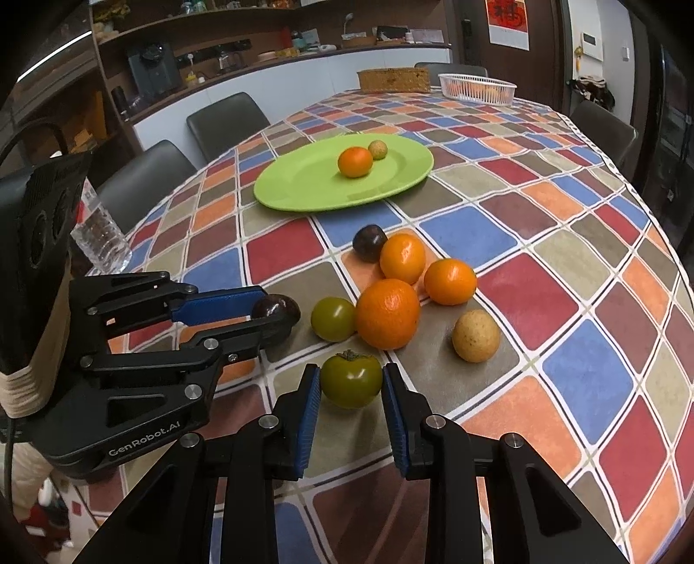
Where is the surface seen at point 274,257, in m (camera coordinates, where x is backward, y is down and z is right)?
(-0.230, -0.037, -0.068)

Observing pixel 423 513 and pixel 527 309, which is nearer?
pixel 423 513

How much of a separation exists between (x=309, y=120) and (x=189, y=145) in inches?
24.80

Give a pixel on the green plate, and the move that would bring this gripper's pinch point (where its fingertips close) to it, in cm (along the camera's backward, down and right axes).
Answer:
(303, 191), offset (-16.2, -16.2, -5.6)

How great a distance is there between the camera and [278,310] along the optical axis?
14.5cm

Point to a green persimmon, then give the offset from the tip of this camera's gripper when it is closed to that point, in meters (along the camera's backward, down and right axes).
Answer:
(351, 380), offset (0.020, -0.002, -0.001)

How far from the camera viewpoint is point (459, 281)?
153mm

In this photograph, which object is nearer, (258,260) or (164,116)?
(258,260)

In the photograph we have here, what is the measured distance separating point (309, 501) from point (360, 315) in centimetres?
10.5

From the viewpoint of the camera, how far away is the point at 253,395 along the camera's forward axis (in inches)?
5.97

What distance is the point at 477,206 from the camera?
234 mm

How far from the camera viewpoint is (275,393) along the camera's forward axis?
15.0 cm

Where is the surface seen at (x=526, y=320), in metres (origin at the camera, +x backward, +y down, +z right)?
(-0.151, 0.014, 0.118)

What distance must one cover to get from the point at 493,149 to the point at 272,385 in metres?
0.43

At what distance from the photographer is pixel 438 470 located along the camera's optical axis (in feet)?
0.19

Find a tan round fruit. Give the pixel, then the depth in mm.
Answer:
(476, 336), 128 mm

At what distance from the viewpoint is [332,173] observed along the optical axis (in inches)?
12.22

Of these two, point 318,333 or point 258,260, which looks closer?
point 318,333

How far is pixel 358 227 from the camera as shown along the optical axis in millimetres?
236

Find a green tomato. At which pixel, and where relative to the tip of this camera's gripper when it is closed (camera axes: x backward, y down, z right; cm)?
[333,319], offset (-2.3, -2.5, -1.1)

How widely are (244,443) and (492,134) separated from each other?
54.4cm
